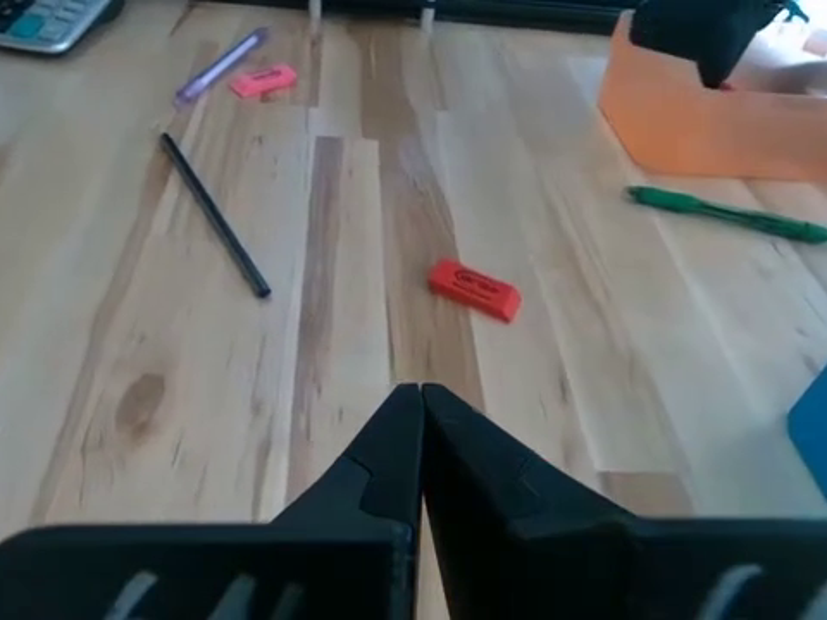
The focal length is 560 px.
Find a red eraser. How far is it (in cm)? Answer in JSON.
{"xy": [474, 288], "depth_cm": 29.7}
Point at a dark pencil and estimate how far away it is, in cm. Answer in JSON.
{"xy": [216, 217], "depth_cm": 31.7}
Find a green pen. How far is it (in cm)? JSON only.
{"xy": [743, 214], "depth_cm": 36.3}
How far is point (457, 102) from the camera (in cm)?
43.7
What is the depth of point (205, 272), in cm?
29.2
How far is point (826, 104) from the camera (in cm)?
35.8
